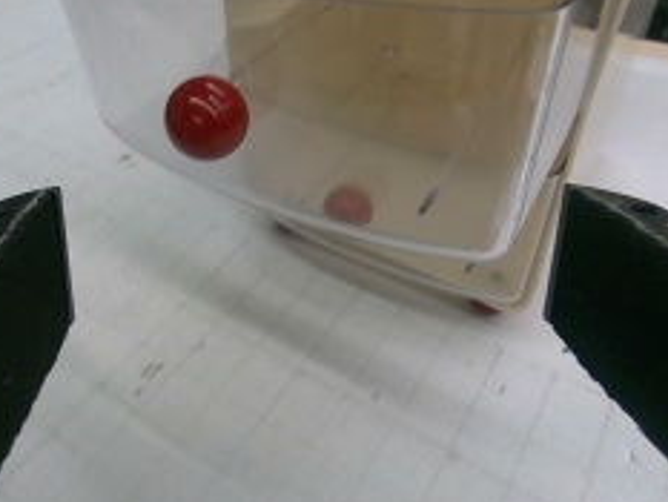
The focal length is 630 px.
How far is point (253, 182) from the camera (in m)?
0.144
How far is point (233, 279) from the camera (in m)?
0.270
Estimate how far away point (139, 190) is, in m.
0.323
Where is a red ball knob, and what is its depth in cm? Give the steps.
Location: (207, 104)
Opposite edges: (177, 88), (236, 147)
Apparent size = √((236 - 177)² + (147 - 88)²) = 83 px
True size ≈ 1.6 cm
Distance = focal length · true size / apparent size = 630 · 1.6 / 83 = 12.1 cm
